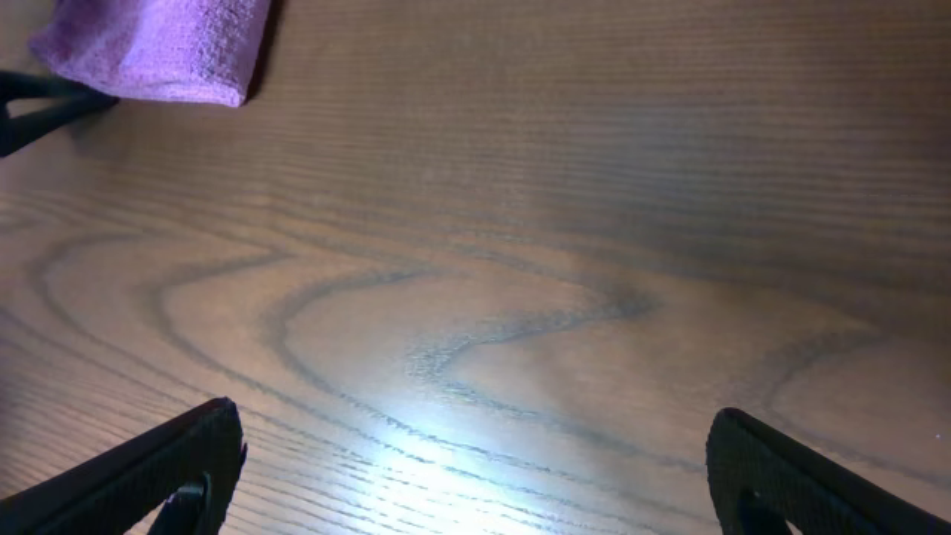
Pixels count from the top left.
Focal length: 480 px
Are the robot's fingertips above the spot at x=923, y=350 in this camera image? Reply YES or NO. NO
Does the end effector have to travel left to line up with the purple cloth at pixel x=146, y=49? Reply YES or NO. YES
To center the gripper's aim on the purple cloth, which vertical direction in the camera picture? up
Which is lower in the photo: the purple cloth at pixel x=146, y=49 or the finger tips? the finger tips
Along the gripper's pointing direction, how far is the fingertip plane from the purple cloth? 9.4 inches
